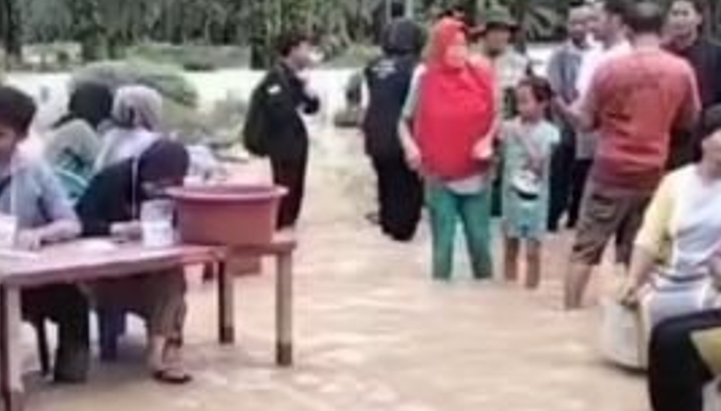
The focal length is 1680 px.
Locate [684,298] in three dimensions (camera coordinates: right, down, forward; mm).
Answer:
(1110, 321, 5807)

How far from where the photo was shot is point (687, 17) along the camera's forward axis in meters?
8.50

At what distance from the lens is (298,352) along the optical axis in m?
6.73

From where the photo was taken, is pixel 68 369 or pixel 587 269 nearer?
pixel 68 369

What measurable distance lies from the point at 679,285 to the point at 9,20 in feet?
67.5

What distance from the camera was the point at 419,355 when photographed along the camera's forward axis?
668cm

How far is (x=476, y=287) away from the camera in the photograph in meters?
8.24

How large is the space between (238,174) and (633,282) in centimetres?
675

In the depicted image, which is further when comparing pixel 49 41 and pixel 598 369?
pixel 49 41

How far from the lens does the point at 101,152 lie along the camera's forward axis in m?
6.64

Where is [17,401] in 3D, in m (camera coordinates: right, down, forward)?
(-1.16, 0.66, 5.62)

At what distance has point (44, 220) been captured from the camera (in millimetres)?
6136

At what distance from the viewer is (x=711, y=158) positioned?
5994mm

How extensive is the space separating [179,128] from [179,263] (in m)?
10.6

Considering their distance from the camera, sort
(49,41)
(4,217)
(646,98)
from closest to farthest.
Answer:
(4,217), (646,98), (49,41)

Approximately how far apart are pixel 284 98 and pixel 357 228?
1357 mm

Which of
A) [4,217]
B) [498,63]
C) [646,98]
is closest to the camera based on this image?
[4,217]

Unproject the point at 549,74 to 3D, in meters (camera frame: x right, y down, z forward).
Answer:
(1.10, -0.76, 9.86)

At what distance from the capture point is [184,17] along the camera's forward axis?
3029cm

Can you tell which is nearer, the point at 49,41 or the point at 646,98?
the point at 646,98

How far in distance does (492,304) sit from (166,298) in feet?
6.78

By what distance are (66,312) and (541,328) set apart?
214 cm

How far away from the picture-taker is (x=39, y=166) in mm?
6151
